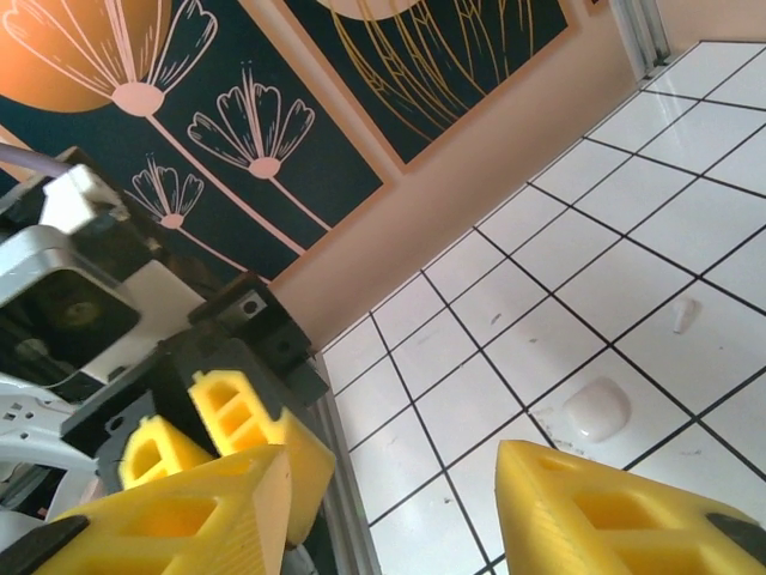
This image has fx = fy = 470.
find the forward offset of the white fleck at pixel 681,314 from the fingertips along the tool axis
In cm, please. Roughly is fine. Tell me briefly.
About 30 centimeters, forward only.
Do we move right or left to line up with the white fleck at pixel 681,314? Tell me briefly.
I'd say right.
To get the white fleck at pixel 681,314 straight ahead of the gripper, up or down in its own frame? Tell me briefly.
Shift down.
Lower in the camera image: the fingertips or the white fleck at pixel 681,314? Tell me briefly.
The fingertips are lower in the camera image.
